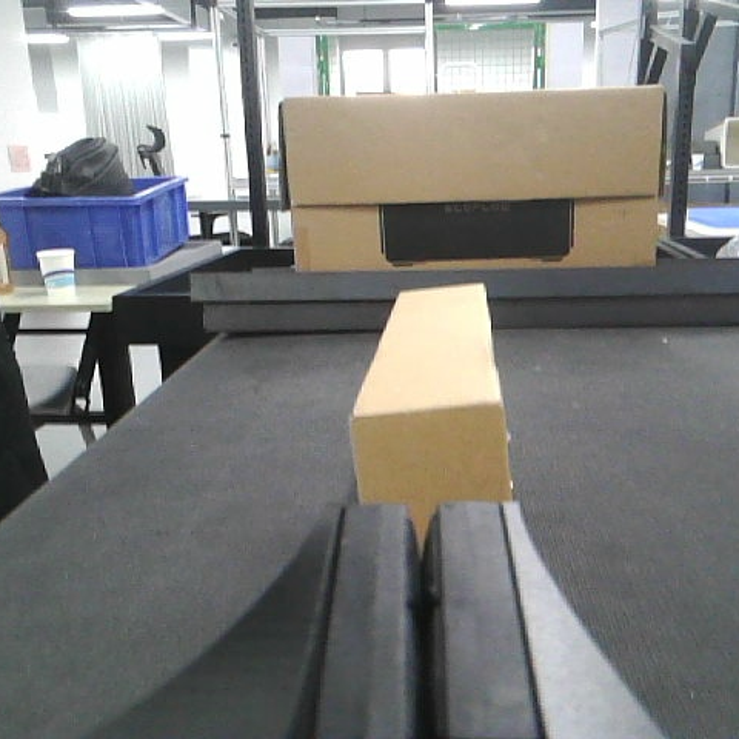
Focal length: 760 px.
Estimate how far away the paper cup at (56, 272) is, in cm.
143.7
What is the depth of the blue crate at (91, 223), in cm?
153.1
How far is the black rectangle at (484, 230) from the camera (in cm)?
94.7
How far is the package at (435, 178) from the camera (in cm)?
93.3
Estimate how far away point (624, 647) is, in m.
0.363
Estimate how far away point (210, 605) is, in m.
0.404
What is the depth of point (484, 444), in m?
0.260
